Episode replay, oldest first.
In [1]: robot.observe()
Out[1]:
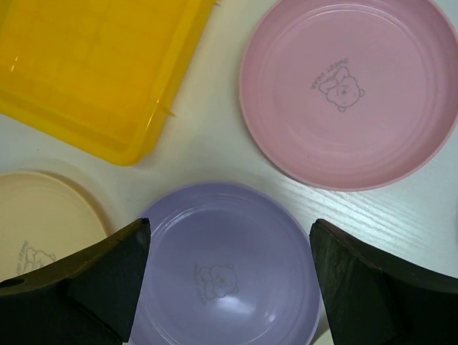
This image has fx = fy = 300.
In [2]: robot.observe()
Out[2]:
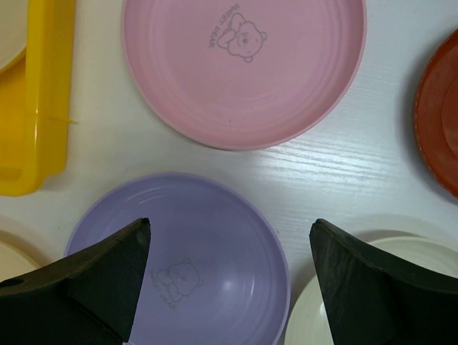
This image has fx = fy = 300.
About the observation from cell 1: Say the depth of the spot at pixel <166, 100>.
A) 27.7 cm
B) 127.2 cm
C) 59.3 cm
A

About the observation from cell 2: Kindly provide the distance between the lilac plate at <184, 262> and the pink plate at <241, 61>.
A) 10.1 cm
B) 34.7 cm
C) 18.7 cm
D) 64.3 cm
C

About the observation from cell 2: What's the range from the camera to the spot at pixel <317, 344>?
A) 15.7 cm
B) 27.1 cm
B

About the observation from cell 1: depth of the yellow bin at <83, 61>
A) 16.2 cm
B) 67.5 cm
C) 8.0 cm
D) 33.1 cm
D

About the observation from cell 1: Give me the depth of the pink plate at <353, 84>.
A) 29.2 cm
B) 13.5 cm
A

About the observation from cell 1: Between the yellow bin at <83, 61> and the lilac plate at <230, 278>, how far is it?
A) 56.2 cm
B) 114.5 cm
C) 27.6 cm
C

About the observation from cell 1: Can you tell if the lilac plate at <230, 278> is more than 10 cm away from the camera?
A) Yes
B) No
A

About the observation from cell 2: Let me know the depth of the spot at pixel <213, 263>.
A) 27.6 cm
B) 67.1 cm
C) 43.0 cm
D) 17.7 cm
A

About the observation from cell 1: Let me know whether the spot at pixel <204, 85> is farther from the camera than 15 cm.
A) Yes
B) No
A

